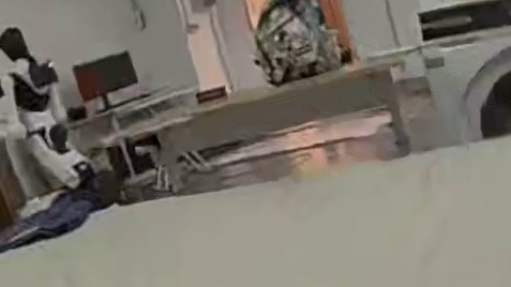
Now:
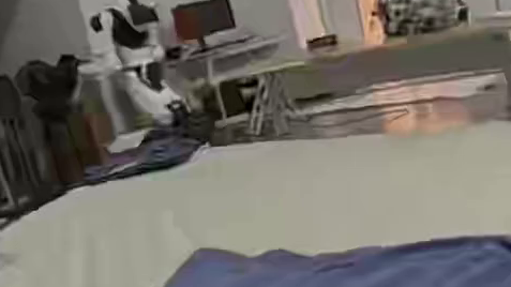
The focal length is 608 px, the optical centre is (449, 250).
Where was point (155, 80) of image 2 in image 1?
[60, 142]
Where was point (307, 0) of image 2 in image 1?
[208, 50]
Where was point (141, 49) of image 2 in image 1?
[44, 112]
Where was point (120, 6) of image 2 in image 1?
[20, 70]
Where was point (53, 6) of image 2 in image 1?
out of view
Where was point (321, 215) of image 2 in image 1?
[201, 273]
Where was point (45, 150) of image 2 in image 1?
out of view
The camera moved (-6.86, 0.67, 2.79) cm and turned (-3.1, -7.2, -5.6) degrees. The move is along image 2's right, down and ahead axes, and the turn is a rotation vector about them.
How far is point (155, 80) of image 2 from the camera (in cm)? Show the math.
In image 1: (60, 142)
Lens distortion: too large to triangulate
Estimated depth ≈ 388.6 cm
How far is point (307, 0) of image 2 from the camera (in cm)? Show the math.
In image 1: (208, 50)
Lens distortion: too large to triangulate
Estimated depth ≈ 638.4 cm
